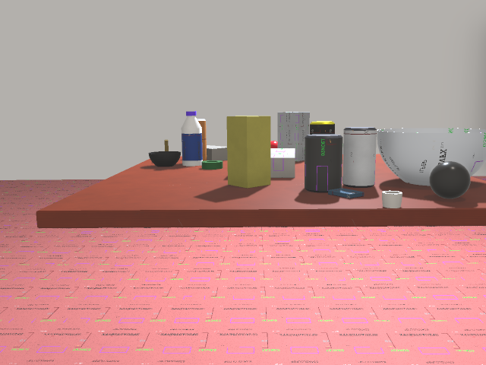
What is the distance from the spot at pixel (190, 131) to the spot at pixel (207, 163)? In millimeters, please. Around 131mm
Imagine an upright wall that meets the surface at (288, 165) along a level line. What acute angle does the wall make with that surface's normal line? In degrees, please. Around 90°
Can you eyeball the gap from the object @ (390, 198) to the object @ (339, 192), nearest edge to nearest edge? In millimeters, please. Around 70mm
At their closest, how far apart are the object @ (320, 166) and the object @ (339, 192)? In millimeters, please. Around 6mm
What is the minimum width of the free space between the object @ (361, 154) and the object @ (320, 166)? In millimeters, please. Around 25mm
